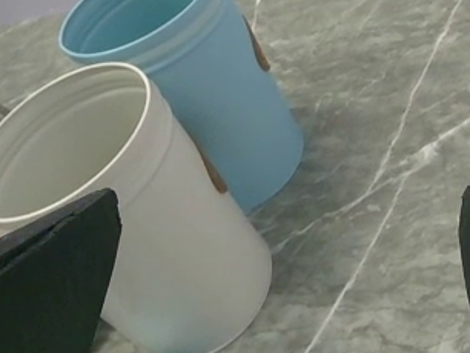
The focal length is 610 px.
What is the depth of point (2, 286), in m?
0.094
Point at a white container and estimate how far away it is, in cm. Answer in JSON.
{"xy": [188, 258], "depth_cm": 31.6}
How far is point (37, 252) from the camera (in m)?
0.106
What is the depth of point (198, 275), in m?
0.326
